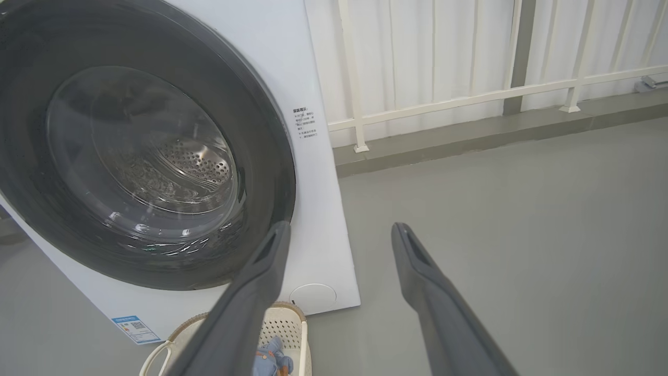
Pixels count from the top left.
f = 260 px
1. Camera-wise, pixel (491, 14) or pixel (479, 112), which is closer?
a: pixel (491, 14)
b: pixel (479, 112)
a
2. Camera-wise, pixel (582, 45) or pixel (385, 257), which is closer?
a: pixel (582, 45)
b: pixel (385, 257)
b
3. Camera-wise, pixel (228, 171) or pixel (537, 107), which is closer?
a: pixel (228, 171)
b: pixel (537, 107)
a
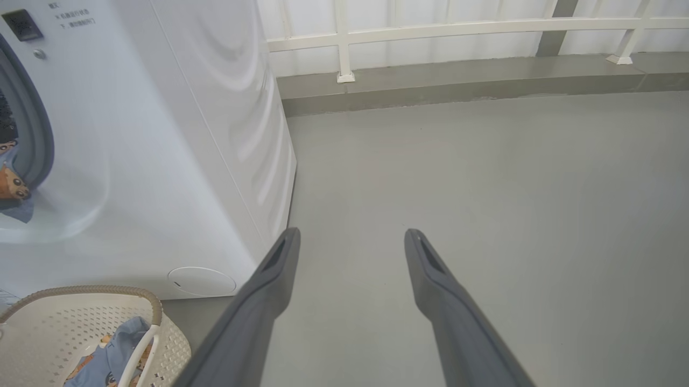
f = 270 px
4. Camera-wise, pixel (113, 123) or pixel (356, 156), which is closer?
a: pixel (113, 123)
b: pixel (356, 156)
a
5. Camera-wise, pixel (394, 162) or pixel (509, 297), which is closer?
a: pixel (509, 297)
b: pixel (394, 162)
a
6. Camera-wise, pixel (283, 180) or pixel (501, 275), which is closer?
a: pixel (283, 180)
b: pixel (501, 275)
b
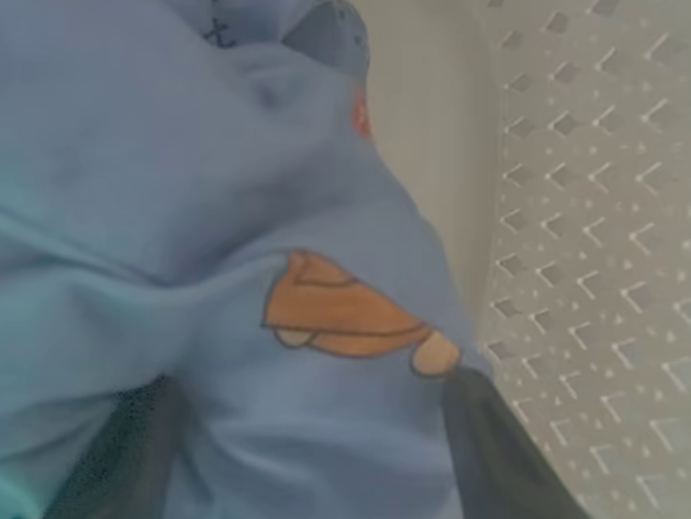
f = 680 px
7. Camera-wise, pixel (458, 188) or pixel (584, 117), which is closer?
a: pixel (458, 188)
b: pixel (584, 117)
b
